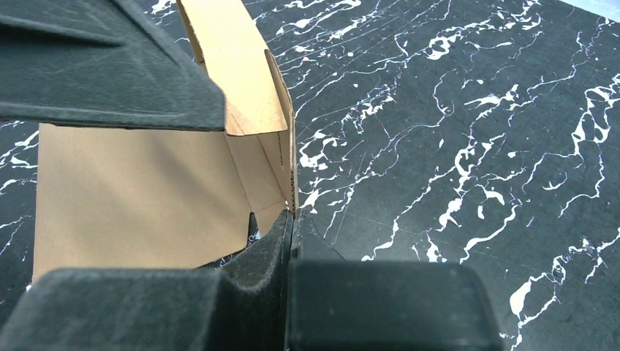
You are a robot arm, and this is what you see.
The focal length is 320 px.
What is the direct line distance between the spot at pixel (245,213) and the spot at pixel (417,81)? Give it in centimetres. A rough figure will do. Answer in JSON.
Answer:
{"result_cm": 22}
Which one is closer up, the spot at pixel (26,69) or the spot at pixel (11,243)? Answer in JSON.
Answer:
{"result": "spot at pixel (26,69)"}
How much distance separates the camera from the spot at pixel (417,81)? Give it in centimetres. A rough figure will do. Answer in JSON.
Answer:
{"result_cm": 32}
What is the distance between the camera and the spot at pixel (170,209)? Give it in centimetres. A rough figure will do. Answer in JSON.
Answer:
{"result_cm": 25}
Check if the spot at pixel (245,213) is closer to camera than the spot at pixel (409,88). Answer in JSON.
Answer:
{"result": true}
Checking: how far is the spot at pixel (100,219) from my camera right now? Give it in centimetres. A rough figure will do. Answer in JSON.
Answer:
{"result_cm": 25}
